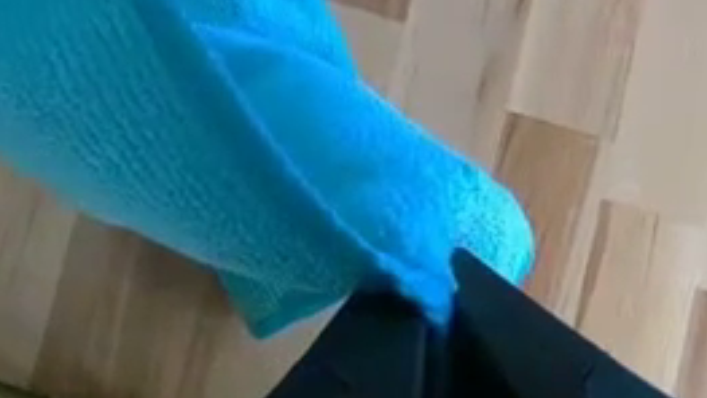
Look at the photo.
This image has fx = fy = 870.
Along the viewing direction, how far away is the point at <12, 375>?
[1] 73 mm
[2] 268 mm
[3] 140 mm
2
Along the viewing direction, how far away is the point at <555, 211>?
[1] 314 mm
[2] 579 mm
1
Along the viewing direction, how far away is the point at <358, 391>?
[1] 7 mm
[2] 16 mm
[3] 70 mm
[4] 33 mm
3
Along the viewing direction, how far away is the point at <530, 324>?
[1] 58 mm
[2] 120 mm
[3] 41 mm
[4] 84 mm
4
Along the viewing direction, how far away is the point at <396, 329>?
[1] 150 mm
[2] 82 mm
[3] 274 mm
2
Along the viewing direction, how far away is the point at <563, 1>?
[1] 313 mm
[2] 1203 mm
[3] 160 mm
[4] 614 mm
1
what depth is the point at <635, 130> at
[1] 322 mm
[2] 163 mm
1
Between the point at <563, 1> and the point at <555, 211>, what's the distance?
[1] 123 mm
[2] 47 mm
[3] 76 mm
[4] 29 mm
3
